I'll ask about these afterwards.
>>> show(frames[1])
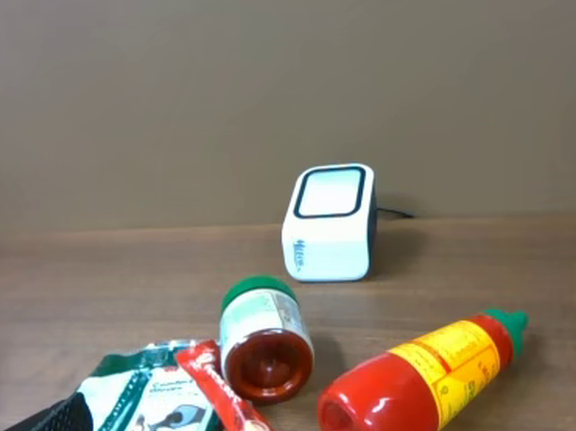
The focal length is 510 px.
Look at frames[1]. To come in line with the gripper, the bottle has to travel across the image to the left.
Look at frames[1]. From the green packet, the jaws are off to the right as seen in the photo.
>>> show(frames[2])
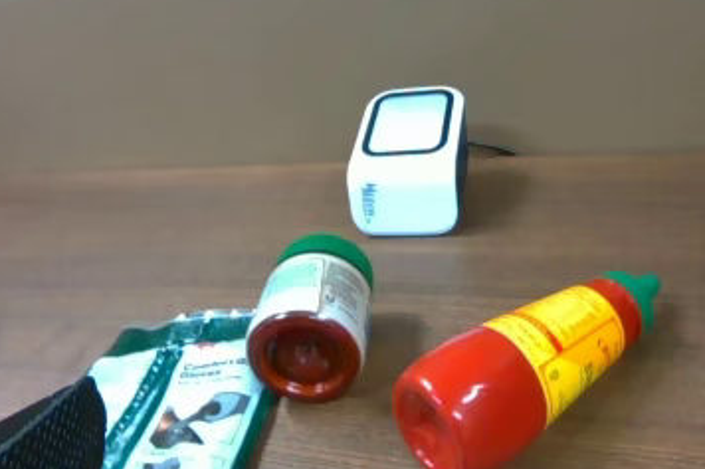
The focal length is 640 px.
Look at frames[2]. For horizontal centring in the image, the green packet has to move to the right.
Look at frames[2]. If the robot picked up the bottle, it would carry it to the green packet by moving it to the left in the frame.
